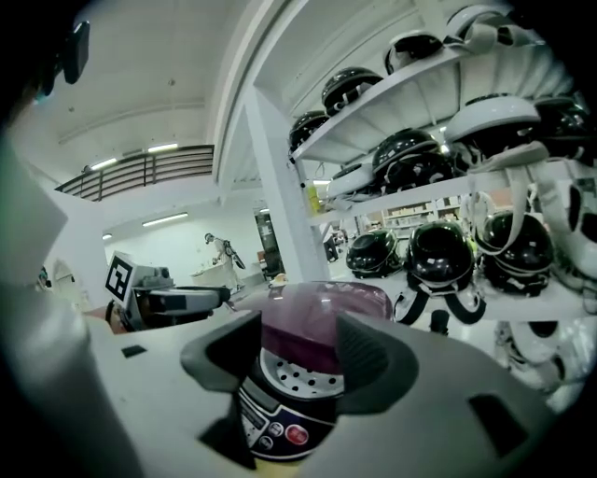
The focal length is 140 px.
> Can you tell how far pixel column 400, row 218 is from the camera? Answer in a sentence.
From the viewpoint of this photo, pixel column 400, row 218 is 4.3 m away.
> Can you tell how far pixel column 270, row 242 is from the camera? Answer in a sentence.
From the viewpoint of this photo, pixel column 270, row 242 is 4.5 m away.
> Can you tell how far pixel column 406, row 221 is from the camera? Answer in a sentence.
From the viewpoint of this photo, pixel column 406, row 221 is 4.1 m away.
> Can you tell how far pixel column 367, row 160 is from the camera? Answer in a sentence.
From the viewpoint of this photo, pixel column 367, row 160 is 1.0 m away.
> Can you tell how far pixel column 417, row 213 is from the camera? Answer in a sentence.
From the viewpoint of this photo, pixel column 417, row 213 is 3.8 m away.
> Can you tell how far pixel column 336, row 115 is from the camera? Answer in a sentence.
From the viewpoint of this photo, pixel column 336, row 115 is 0.5 m away.
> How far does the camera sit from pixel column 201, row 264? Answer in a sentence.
Looking through the camera, pixel column 201, row 264 is about 3.5 m away.
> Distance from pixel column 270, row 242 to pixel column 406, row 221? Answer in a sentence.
As the crow flies, pixel column 406, row 221 to pixel column 270, row 242 is 4.6 m.
